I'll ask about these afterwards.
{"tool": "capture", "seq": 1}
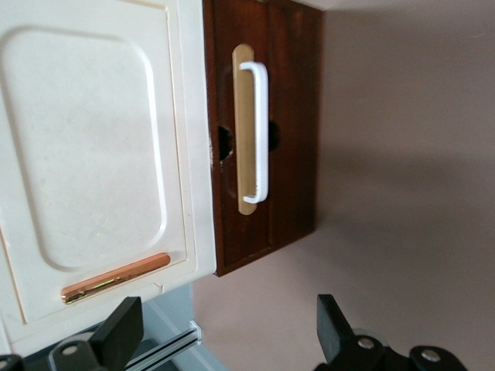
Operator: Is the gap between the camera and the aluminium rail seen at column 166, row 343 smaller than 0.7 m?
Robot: nope
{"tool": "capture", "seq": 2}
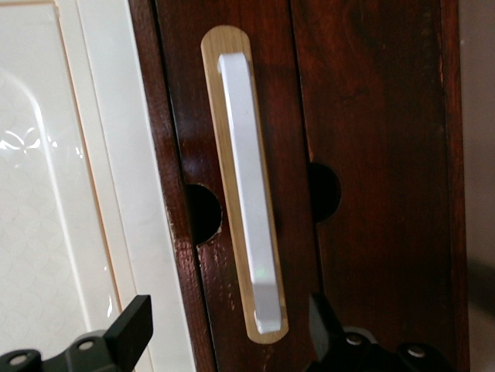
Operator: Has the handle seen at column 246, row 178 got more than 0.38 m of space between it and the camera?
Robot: nope
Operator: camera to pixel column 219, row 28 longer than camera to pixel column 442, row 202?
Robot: nope
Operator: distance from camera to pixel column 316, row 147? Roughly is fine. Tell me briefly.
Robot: The depth is 0.19 m.
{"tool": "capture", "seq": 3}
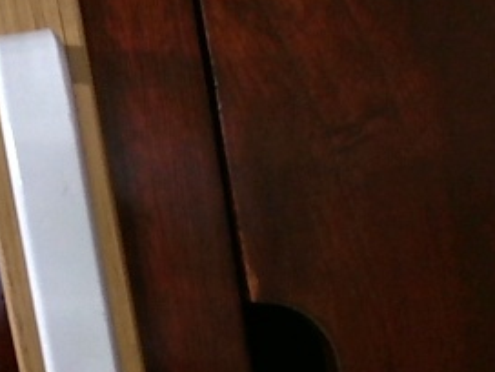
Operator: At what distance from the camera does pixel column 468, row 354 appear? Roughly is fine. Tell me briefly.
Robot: The camera is 0.18 m from pixel column 468, row 354.
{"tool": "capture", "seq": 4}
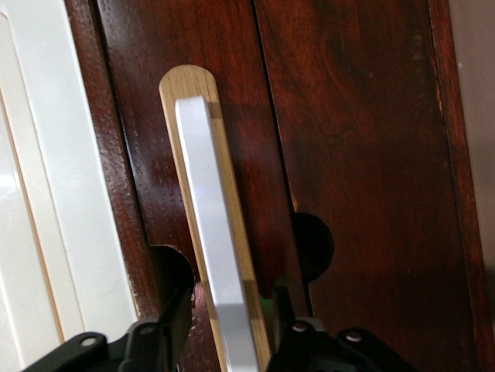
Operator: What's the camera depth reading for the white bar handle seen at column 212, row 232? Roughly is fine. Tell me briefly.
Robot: The camera is 0.13 m from the white bar handle seen at column 212, row 232.
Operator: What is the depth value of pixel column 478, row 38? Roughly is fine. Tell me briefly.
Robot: Somewhere near 0.15 m.
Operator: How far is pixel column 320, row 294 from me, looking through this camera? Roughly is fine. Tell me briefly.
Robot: The camera is 0.17 m from pixel column 320, row 294.
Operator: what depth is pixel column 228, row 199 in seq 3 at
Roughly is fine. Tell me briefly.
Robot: Roughly 0.17 m from the viewpoint.
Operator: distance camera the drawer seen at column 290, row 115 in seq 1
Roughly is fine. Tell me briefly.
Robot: That's 0.41 m.
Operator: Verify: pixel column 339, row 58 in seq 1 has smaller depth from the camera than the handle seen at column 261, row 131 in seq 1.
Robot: nope
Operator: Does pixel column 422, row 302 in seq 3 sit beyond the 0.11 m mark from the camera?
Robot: yep
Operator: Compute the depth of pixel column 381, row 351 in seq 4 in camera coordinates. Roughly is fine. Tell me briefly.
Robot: Depth: 0.10 m.
